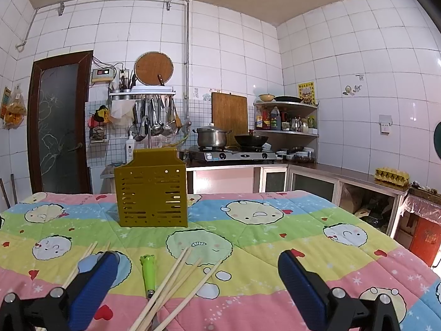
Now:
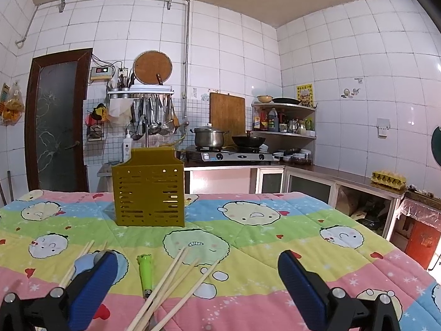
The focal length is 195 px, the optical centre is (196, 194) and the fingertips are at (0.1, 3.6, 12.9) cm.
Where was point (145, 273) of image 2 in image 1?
[148, 274]
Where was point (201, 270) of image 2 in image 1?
[204, 270]
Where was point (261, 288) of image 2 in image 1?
[264, 288]
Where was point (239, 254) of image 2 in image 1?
[242, 253]
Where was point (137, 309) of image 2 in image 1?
[140, 309]
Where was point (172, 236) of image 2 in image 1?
[175, 237]
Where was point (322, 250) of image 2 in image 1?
[325, 249]
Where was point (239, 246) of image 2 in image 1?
[242, 245]
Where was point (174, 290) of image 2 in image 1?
[177, 290]
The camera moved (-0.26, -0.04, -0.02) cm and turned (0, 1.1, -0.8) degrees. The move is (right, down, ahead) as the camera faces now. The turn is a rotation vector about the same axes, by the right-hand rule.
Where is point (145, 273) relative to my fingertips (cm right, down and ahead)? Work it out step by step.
Same point in image 1: (148, 274)
Lens distortion: small
Without the rotation = (148, 274) rotated by (0, -1.1, 0.8) degrees = (143, 274)
Disparity in x = 143 - 145 = -2 px, too small to triangulate
Depth by eye ≈ 24.3 cm
Right of the camera ≈ -7.0 cm
Down from the camera ≈ 10.8 cm
From the fingertips = (right, down, depth) - fingertips = (-7.0, 10.8, 24.3) - (0.1, 3.6, 12.9) = (-7.1, 7.2, 11.4) cm
Would the fingertips close on that exact spot? no
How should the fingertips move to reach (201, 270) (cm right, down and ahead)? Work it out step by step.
Same point in image 1: (204, 270)
Lens distortion: small
Without the rotation = (204, 270) rotated by (0, -1.1, 0.8) degrees = (199, 270)
Disparity in x = 199 - 201 = -2 px, too small to triangulate
Depth by eye ≈ 26.3 cm
Right of the camera ≈ 0.7 cm
Down from the camera ≈ 10.8 cm
From the fingertips = (right, down, depth) - fingertips = (0.7, 10.8, 26.3) - (0.1, 3.6, 12.9) = (0.6, 7.2, 13.4) cm
Would the fingertips close on that exact spot? no
